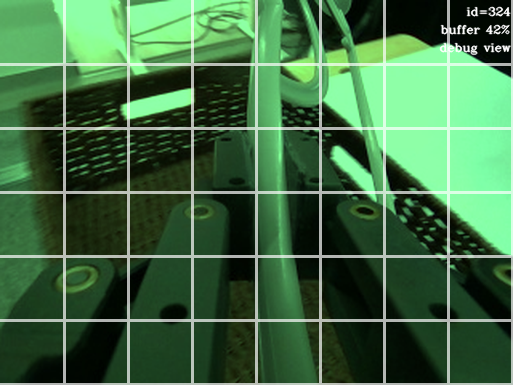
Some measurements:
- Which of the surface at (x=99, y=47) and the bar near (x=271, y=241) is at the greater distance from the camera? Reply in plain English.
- That would be the surface at (x=99, y=47).
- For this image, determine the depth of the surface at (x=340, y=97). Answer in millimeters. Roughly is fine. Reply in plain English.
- About 567mm from the camera.
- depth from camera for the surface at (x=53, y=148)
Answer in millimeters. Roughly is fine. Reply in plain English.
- 346mm from the camera.
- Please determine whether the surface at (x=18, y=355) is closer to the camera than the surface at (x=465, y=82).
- yes
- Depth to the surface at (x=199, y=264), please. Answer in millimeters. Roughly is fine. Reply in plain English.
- Somewhere near 63mm.
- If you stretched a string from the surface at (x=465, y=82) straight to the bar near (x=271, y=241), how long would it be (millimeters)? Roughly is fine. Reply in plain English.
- It comes to 706mm.
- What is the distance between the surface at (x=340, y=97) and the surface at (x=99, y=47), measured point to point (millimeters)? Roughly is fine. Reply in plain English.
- Best guess: 1676mm.
